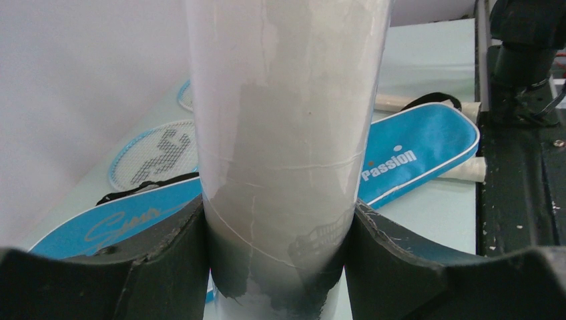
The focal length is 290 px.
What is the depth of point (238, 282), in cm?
10.6
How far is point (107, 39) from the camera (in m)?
0.645
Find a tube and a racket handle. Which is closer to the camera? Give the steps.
Tube: pixel (286, 55), depth ≈ 6.7 cm
Racket handle: pixel (468, 171), depth ≈ 33.7 cm
Depths: 6.7 < 33.7
Closer: tube
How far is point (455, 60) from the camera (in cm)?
51.2
